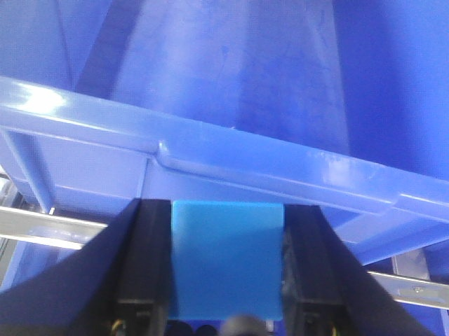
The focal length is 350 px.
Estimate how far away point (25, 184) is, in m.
0.252
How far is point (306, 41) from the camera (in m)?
0.494
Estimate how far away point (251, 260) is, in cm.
10.0
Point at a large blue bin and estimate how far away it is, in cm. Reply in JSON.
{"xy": [335, 84], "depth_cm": 46.5}
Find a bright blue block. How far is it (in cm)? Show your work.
Position in the image: (228, 243)
Opposite edges: (226, 317), (227, 202)
Apparent size = √((227 − 226)² + (317 − 202)²) = 115 px
Physical size ≈ 3.4 cm
Depth = focal length × physical size ÷ apparent size = 350 × 3.4 ÷ 115 = 10.3 cm
